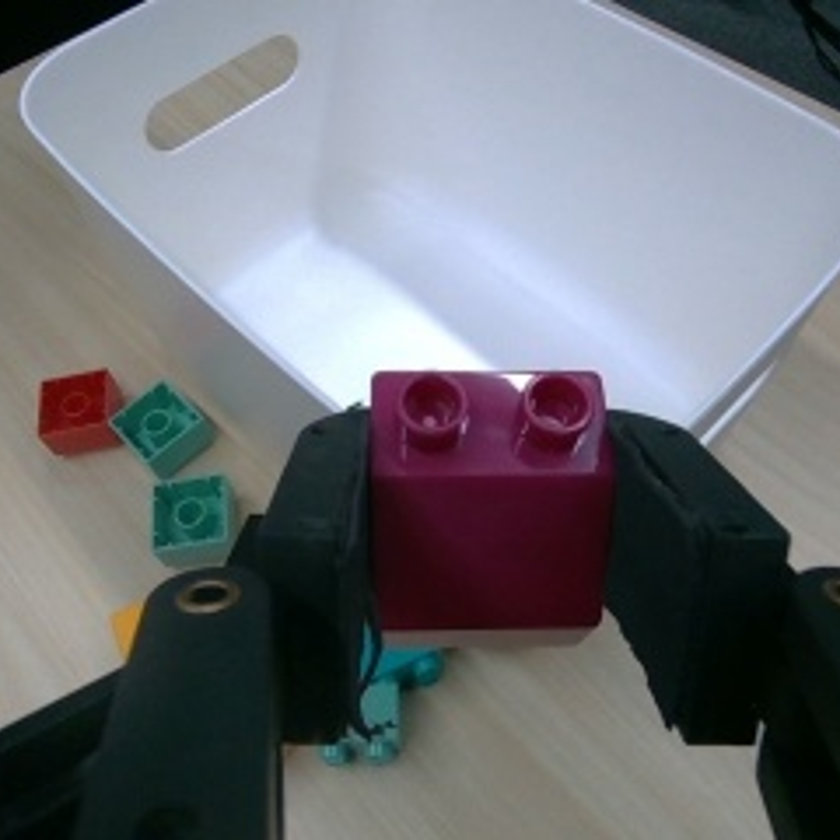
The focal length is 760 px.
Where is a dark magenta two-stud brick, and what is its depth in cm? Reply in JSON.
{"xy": [488, 502], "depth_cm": 9.3}
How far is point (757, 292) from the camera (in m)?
0.29
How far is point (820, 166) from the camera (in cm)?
24.6
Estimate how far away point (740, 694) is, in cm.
7.5
